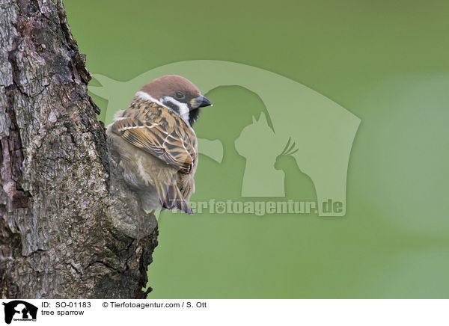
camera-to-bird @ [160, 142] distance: 35 cm
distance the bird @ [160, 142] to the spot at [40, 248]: 9 cm
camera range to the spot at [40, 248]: 31 cm
